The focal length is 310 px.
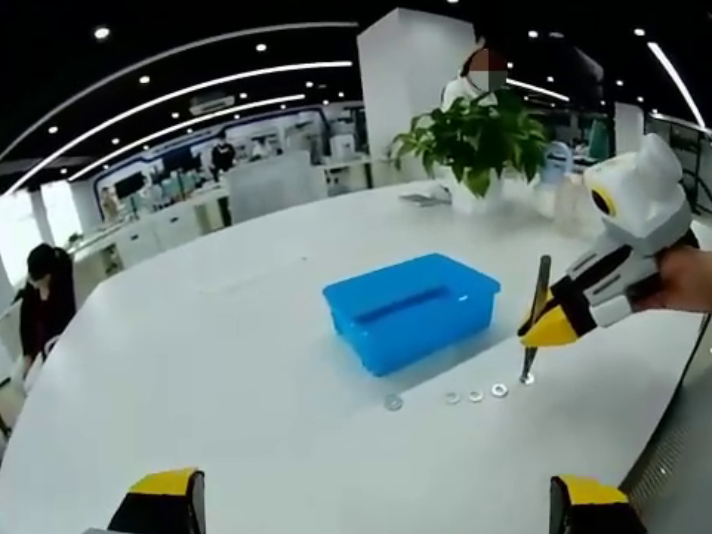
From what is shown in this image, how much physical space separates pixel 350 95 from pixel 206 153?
2417mm

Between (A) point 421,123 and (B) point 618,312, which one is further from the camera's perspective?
(A) point 421,123

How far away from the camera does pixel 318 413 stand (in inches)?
10.11

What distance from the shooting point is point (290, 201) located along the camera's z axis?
1736mm

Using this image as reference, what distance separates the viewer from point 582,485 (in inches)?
2.46

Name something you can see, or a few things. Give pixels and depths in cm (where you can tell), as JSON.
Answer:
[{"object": "blue container", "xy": [410, 309]}, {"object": "potted plant", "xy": [474, 141], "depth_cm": 59.7}]

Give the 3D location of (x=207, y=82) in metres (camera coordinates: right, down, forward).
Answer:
(-2.064, -2.673, 3.480)

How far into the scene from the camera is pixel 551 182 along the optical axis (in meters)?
0.662

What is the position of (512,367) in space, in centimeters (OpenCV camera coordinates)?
(15.5, 9.5, 26.9)

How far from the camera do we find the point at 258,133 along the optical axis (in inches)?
179.64

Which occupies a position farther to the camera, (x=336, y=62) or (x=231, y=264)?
(x=336, y=62)

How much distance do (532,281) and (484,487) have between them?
338 millimetres

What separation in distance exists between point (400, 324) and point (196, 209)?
8.489ft

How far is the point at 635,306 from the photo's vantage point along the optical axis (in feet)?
0.522

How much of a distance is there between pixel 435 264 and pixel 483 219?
0.384 metres

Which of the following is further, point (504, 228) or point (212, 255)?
point (212, 255)

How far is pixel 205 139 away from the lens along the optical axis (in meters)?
4.382

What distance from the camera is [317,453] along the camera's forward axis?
0.710ft
